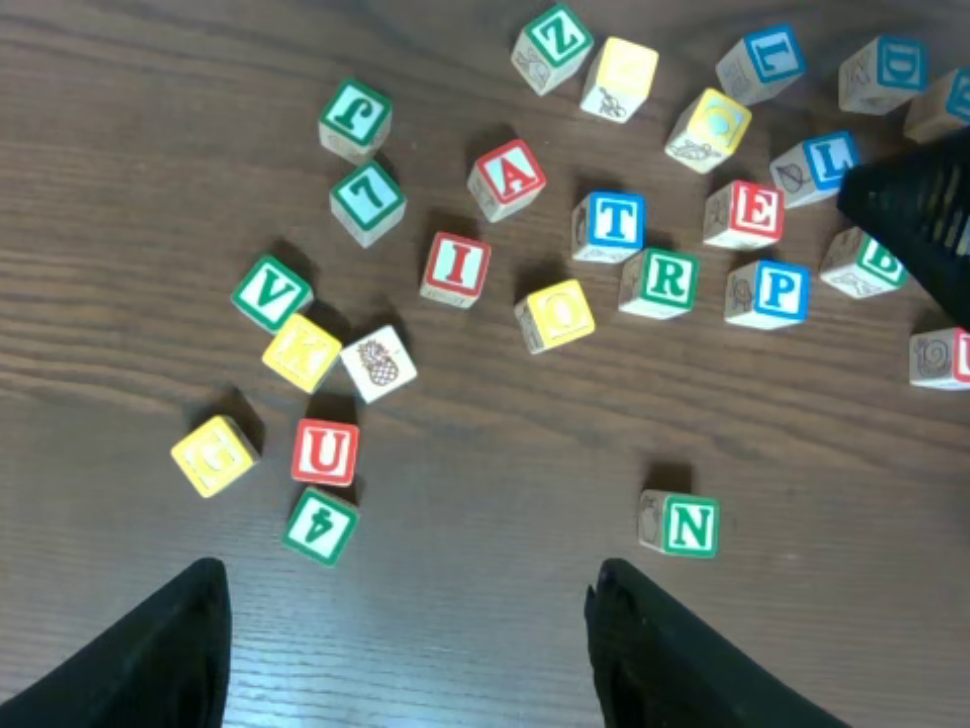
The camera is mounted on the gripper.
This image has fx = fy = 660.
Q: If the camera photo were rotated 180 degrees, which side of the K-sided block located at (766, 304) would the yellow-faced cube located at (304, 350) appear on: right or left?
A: Right.
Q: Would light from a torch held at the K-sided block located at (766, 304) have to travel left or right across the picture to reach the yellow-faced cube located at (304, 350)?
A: Left.
